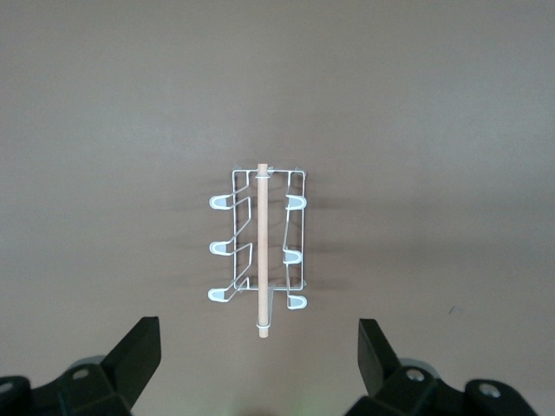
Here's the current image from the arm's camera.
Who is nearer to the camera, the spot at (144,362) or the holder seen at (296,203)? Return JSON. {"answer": "spot at (144,362)"}
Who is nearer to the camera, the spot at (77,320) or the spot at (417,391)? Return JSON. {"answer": "spot at (417,391)"}
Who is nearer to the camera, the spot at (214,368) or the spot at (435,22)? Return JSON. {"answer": "spot at (435,22)"}
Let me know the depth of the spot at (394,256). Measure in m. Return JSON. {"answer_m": 0.643}
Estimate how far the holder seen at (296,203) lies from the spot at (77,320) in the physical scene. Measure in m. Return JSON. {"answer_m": 0.523}
